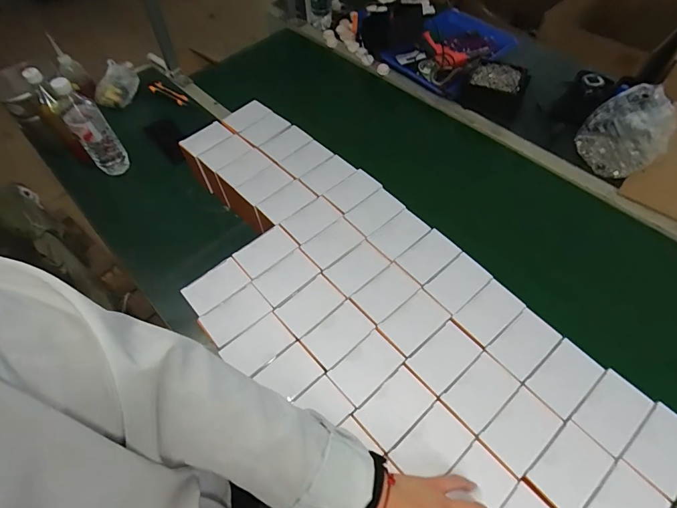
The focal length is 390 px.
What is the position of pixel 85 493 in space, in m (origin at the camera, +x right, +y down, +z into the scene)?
(-0.160, 0.152, 0.246)

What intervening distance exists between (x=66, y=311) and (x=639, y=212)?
3.391 feet

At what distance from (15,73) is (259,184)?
0.648 metres

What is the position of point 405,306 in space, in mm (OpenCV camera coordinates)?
(103, 81, 601)

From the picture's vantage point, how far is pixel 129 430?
28.1 centimetres

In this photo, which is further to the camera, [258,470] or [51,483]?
[258,470]

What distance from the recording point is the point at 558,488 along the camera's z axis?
0.462 meters

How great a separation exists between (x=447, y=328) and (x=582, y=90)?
2.789ft

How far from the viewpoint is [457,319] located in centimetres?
59.0

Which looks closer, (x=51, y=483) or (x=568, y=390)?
(x=51, y=483)

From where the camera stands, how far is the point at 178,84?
111.2cm

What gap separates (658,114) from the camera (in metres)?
0.868

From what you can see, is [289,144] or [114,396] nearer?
[114,396]

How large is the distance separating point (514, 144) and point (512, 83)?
154mm

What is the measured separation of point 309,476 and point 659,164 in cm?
99.8

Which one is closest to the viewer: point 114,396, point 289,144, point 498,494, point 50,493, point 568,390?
point 50,493

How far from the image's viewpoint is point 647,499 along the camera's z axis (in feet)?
1.477

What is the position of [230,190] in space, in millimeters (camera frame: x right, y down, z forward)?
(-213, -126, 768)

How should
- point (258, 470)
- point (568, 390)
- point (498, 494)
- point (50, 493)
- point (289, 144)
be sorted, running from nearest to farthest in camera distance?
point (50, 493) < point (258, 470) < point (498, 494) < point (568, 390) < point (289, 144)

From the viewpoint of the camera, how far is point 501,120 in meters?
1.029

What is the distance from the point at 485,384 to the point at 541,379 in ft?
0.252

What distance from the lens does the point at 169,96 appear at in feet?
3.572

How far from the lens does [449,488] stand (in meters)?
0.433
